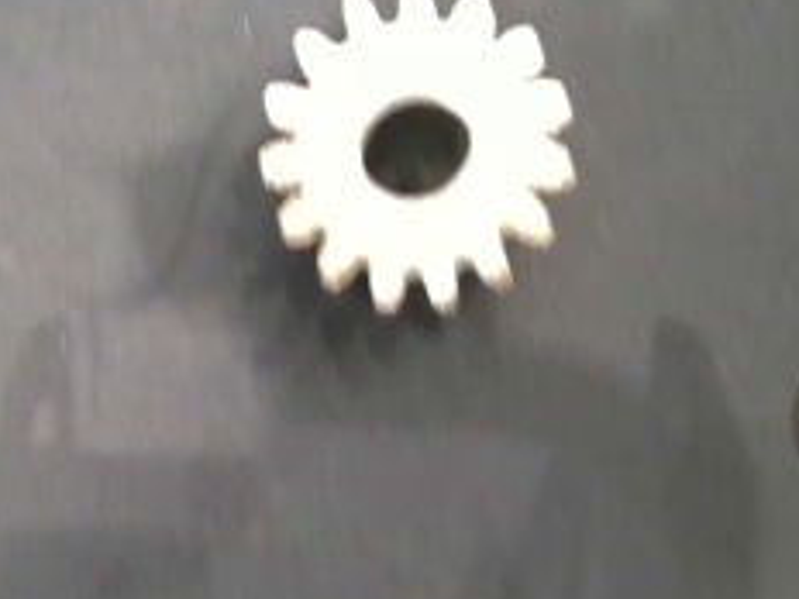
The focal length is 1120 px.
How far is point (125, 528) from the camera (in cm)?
19.4
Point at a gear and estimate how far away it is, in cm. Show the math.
Pixel: (414, 160)
Endpoints: (266, 144), (563, 144)
Apparent size = 563 - 266 = 297 px
Real size ≈ 4.0 cm
Depth = focal length * real size / apparent size = 1120 * 4.0 / 297 = 15.1 cm
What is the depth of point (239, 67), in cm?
17.3
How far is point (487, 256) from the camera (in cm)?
15.3
